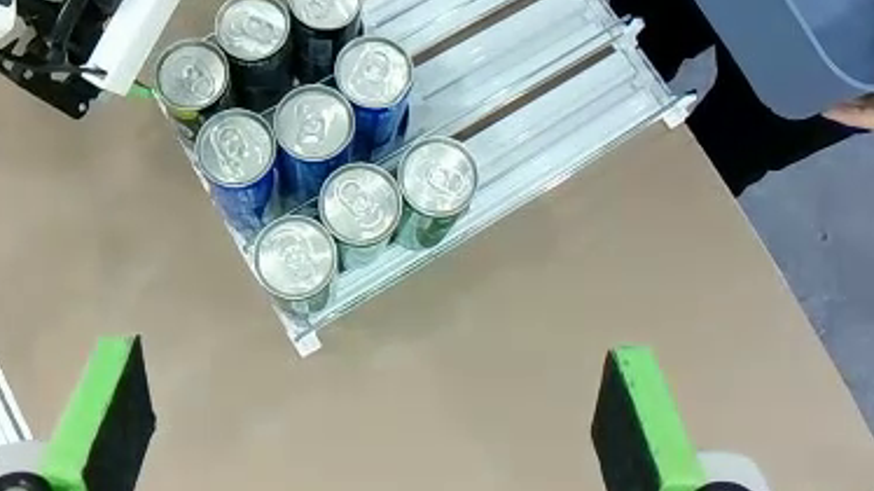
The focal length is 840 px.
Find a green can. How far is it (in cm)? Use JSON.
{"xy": [440, 176], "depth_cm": 52.3}
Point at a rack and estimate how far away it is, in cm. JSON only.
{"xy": [533, 73], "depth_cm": 69.4}
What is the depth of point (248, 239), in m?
0.64
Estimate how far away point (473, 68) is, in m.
0.69
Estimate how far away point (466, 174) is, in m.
0.52
